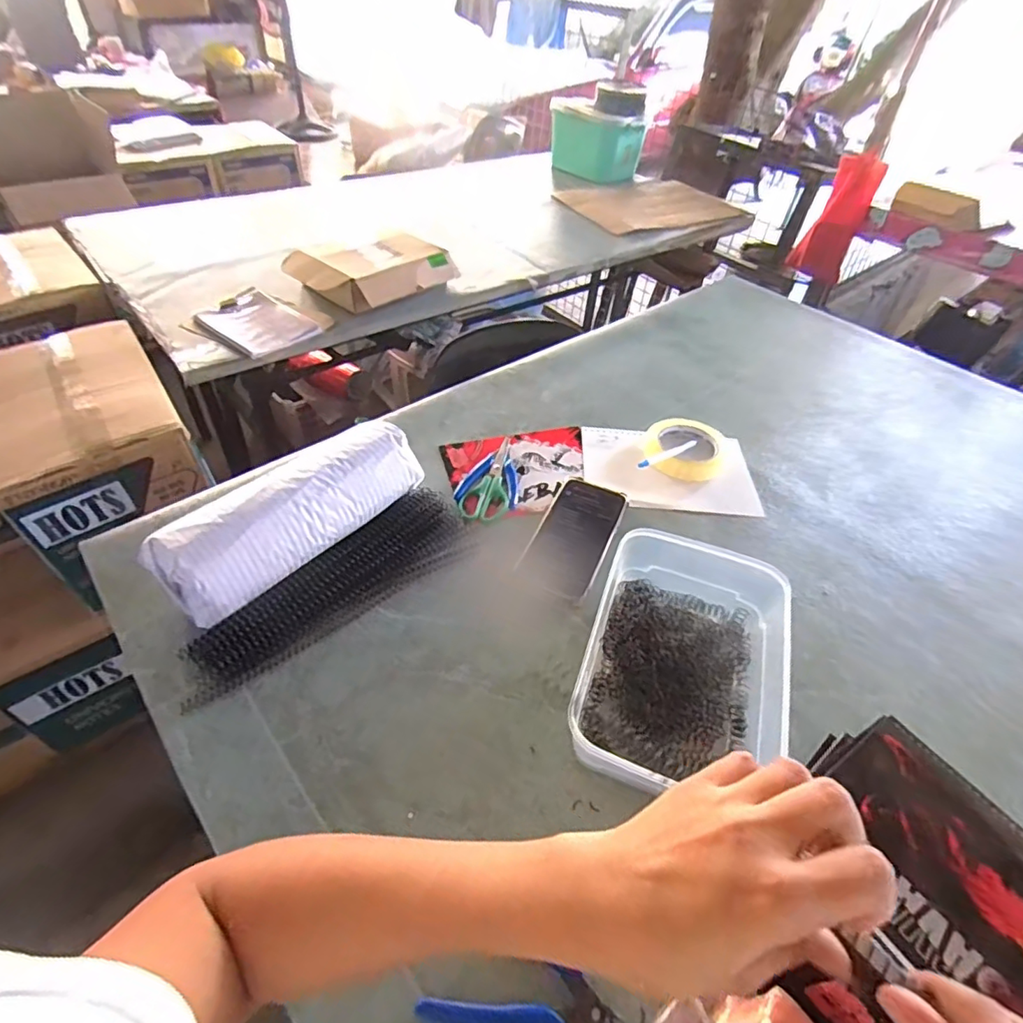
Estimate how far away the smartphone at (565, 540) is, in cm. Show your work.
Opposite edges: (598, 486), (546, 590)
True size across the view ≈ 12.9 cm
Size in pixels = √((598 - 546)² + (590 - 486)²) = 116 px
Focal length ≈ 560 px
Distance = focal length · true size / size in pixels = 560 · 12.9 / 116 = 62.3 cm
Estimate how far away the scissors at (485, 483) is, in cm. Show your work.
Opposite edges: (503, 439), (502, 515)
True size across the view ≈ 9.3 cm
Size in pixels = √((503 - 502)² + (515 - 439)²) = 76 px
Distance = focal length · true size / size in pixels = 560 · 9.3 / 76 = 68.5 cm
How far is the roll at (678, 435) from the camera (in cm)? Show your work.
Opposite edges: (641, 449), (724, 449)
True size across the view ≈ 11.0 cm
Size in pixels = 724 - 641 = 83 px
Distance = focal length · true size / size in pixels = 560 · 11.0 / 83 = 74.2 cm
